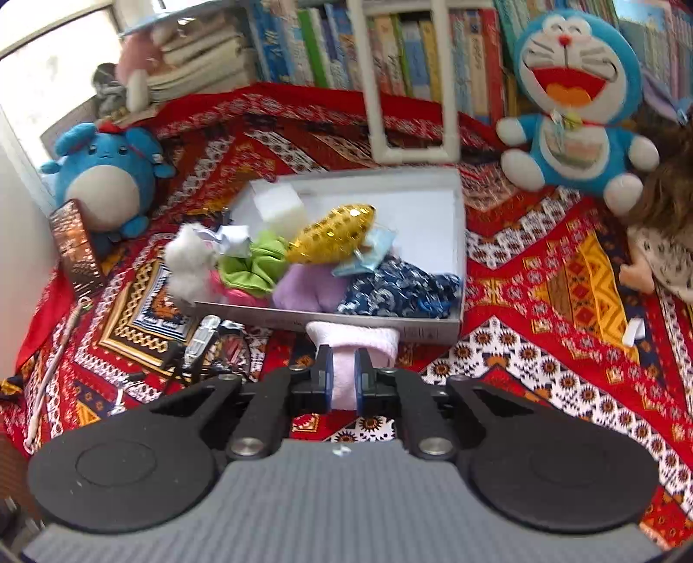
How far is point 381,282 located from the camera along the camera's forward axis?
25.9 centimetres

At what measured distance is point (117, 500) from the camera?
0.032 m

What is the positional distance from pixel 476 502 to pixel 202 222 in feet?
1.706

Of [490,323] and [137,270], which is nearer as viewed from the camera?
[490,323]

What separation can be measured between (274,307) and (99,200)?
0.400 m

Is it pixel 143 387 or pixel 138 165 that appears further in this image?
pixel 138 165

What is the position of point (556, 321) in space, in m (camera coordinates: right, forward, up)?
(0.191, 0.242, -0.039)

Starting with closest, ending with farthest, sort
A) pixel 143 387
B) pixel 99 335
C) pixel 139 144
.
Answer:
pixel 143 387 < pixel 99 335 < pixel 139 144

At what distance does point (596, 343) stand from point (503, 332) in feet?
0.304

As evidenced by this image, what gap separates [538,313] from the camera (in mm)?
250

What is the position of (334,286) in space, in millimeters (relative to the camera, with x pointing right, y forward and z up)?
(-8, 286, -9)

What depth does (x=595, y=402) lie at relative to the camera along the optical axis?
0.606 ft

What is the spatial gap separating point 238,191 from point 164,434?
513 mm

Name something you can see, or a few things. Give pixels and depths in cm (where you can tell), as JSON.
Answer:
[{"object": "lime green cloth", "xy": [256, 264], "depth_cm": 30.5}, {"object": "lilac cloth", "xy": [303, 290], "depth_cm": 28.9}, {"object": "pale pink sock", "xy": [351, 342]}, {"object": "long-haired doll", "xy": [663, 234]}, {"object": "dark blue patterned cloth", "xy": [399, 286], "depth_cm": 25.3}, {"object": "white foam block", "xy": [282, 208], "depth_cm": 34.6}]

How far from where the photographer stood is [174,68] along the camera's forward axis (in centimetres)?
40.1

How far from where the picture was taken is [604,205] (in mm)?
302

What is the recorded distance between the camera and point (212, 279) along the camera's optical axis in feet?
1.036

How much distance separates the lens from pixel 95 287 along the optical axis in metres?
0.427
